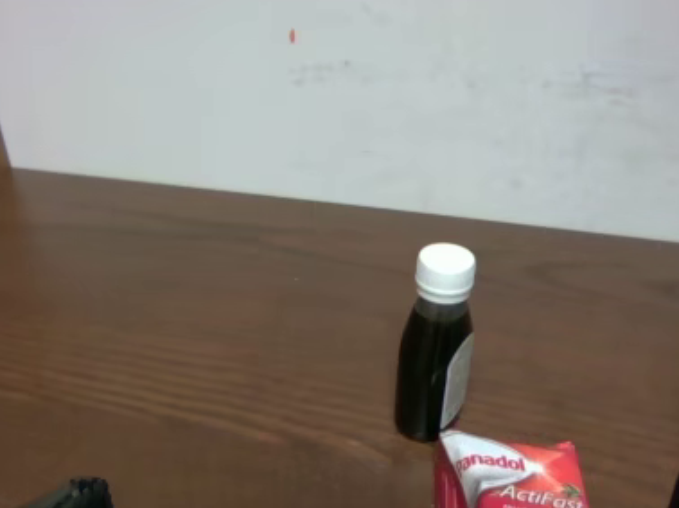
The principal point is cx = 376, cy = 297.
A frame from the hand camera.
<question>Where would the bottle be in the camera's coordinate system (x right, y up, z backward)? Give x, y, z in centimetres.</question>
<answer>(3.0, -2.9, -31.1)</answer>
